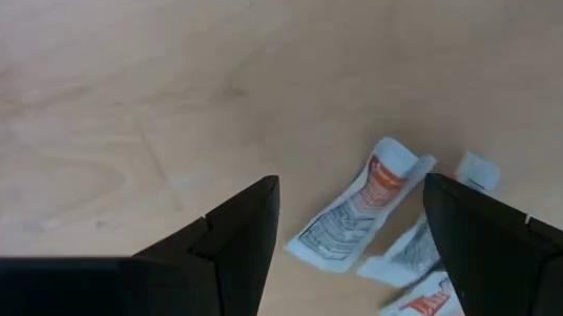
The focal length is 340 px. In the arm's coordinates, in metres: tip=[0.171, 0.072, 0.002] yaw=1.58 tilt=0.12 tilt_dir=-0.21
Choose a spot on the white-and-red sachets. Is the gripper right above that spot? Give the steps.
White-and-red sachets: at (350, 216)
Where the gripper would land: (348, 169)
Offset right in the image ≈ 0.001 m
Offset up in the image ≈ -0.021 m
Image right, in the arm's axes = (cos(yaw), sin(yaw)) = (cos(1.58), sin(1.58)) = (-0.009, 1.000)
Image up, in the arm's axes = (-sin(yaw), cos(yaw)) = (-1.000, -0.009)
Move = offset right * image right + offset up * image up = 0.001 * (-0.009, 1.000) + (-0.021) * (-1.000, -0.009) = (0.021, 0.001) m
Goal = tip + move = (0.171, 0.072) + (0.021, 0.001) = (0.192, 0.073) m
Distance to move = sqrt(0.021^2 + 0.001^2) = 0.021 m
Lined up (within 0.02 m)? 0.021 >= 0.02, so no
